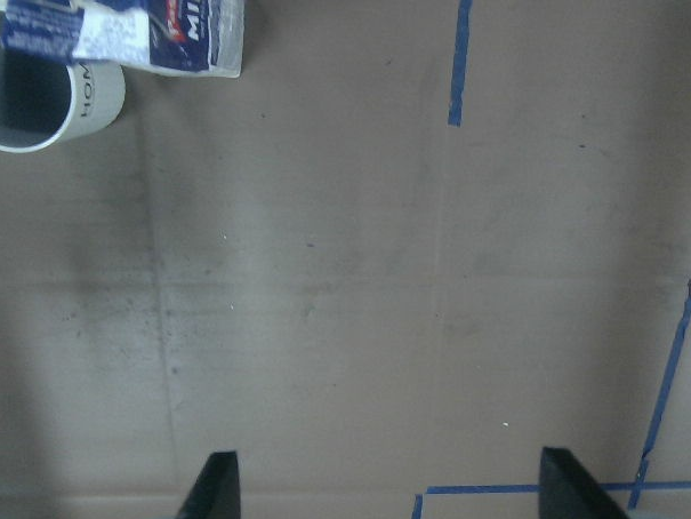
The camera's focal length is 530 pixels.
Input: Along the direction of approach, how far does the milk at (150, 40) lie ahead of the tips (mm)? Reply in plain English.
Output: Ignoring sideways offset, the milk at (150, 40) is ahead of the fingertips along the tool axis by 87 millimeters.
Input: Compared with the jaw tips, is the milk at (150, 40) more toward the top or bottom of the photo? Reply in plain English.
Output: The milk at (150, 40) is nearer the top of the photo than the jaw tips.
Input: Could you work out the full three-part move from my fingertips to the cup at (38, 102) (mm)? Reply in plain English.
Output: The TCP reaches the cup at (38, 102) after a tool-frame translation of 245 millimeters left, 162 millimeters up and 249 millimeters forward.
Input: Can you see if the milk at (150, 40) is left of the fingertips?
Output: yes
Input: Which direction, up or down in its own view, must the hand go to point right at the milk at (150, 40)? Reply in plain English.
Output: Aiming the end effector at the milk at (150, 40) requires, in the camera image, a move up.
